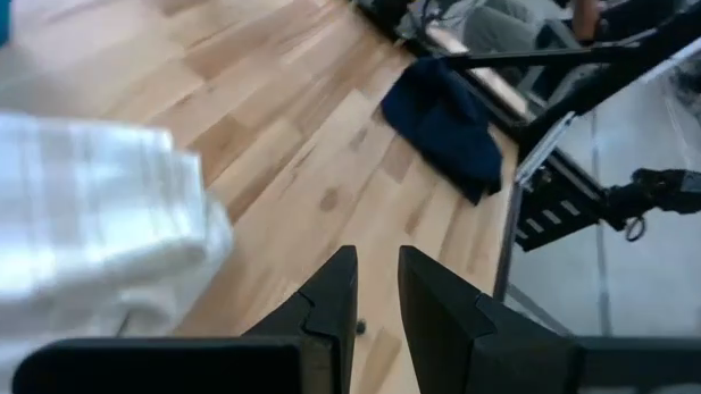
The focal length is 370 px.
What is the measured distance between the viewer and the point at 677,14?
514 mm

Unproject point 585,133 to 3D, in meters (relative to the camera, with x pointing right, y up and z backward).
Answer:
(2.093, 0.566, -3.260)

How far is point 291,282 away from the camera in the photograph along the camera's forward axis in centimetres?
36.2

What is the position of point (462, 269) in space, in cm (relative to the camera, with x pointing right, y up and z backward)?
(15.0, -9.7, -48.9)

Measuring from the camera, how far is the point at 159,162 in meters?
0.318

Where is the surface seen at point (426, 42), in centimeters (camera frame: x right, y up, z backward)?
(14.3, 29.1, -69.5)

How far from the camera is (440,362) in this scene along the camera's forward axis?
0.238 feet

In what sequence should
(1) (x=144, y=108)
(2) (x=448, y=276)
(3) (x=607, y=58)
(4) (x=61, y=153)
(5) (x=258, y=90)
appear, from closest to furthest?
1. (2) (x=448, y=276)
2. (4) (x=61, y=153)
3. (1) (x=144, y=108)
4. (5) (x=258, y=90)
5. (3) (x=607, y=58)

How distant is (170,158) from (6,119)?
4.54 inches

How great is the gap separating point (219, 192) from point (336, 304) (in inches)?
12.95

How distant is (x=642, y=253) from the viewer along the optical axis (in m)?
2.915

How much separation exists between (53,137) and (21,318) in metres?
0.137

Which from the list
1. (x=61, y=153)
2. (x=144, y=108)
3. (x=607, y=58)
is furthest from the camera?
(x=607, y=58)

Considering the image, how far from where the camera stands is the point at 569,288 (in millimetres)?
2195

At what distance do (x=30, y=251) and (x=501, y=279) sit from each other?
1.698 ft

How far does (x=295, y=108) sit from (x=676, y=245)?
4.202 meters

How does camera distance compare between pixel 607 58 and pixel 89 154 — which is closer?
pixel 89 154

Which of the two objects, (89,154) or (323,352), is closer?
(323,352)

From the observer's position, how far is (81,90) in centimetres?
34.9

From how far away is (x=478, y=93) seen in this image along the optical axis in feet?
2.377

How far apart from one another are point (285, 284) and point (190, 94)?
0.235 meters

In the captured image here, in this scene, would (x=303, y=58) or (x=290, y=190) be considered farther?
(x=303, y=58)

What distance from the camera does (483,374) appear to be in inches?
2.17
